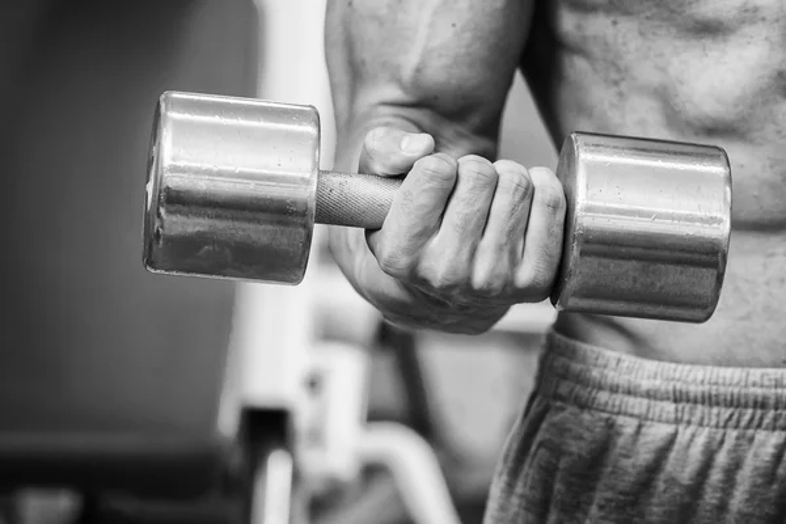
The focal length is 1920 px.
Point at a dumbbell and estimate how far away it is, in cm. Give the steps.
Pixel: (280, 194)
Edge pixels: (147, 178), (729, 237)
Span in pixels = √((729 − 147)² + (237 − 178)²) = 585 px
Actual span ≈ 28.0 cm
Distance from the camera = focal length × actual span ÷ span in pixels = 1920 × 28.0 ÷ 585 = 91.9 cm
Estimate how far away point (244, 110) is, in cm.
91.5
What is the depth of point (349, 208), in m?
0.929
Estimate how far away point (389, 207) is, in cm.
92.8
